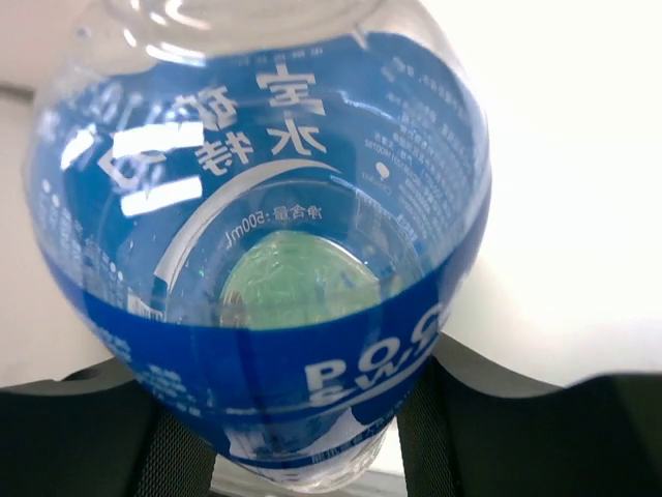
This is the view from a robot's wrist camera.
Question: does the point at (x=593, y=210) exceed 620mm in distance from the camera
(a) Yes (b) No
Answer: (b) No

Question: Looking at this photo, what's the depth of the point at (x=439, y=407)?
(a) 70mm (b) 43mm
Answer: (a) 70mm

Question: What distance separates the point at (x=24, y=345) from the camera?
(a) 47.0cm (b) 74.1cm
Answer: (b) 74.1cm

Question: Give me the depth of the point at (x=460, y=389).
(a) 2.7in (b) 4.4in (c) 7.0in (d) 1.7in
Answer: (a) 2.7in

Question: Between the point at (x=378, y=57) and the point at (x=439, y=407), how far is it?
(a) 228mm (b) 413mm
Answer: (a) 228mm

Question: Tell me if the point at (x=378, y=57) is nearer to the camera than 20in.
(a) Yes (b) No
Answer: (a) Yes

